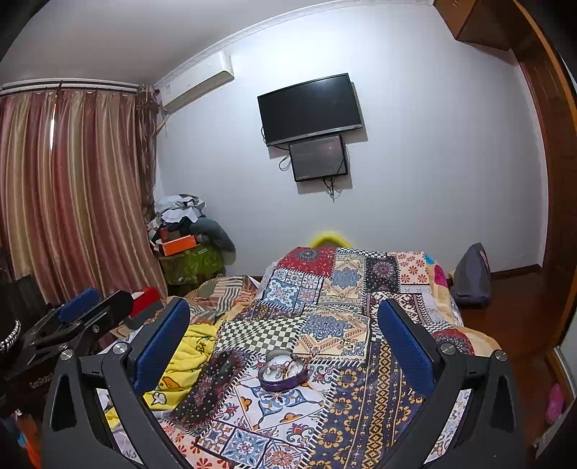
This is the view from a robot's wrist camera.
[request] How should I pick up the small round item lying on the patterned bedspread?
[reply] Grip it gently by its sides and lift it straight up so the bedspread doesn't get dragged along.
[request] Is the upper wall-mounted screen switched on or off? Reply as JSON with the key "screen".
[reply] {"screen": "off"}
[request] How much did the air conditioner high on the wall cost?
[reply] I can't tell the price of the air conditioner from a photo.
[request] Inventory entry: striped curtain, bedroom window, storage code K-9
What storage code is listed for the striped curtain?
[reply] K-9
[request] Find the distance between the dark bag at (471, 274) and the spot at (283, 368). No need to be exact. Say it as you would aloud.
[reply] five feet
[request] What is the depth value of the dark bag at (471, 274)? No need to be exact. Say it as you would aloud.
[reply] four feet
